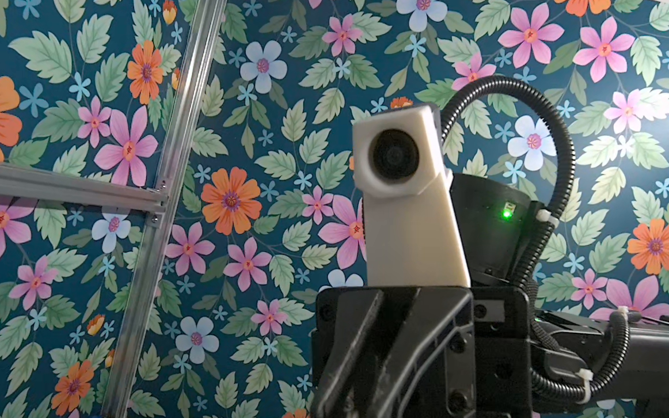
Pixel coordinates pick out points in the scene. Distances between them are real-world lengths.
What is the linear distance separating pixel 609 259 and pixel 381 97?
1.589 ft

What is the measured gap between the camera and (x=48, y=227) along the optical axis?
1.756ft

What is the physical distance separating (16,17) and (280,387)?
0.62m

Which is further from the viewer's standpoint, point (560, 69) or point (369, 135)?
point (560, 69)

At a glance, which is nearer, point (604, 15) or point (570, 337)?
point (570, 337)

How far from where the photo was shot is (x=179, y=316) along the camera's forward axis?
752 millimetres

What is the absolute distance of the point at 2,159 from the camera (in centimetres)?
45.5

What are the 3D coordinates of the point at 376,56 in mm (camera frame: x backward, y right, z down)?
(-734, 76, -250)

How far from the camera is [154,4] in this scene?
0.64 metres

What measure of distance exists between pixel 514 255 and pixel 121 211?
0.64 meters

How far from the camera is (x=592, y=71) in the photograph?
2.245ft

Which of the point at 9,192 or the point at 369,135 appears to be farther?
the point at 9,192

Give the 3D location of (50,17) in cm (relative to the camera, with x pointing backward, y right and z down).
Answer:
(-47.9, -32.2, -20.0)

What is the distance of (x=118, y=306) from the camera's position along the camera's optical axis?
0.71 metres

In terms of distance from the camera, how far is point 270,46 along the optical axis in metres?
0.76

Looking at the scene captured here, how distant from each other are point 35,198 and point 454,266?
0.55 m

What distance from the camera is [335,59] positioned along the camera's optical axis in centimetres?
74.3

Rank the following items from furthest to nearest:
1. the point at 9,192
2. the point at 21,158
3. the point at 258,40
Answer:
1. the point at 258,40
2. the point at 21,158
3. the point at 9,192

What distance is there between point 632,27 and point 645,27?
0.02 metres

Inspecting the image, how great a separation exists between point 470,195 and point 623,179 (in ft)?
1.94

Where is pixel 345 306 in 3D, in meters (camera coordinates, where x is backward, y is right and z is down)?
(-0.170, 0.005, 0.042)

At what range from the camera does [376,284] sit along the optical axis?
7.65 inches

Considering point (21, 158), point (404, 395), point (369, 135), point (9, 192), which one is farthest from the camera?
point (21, 158)
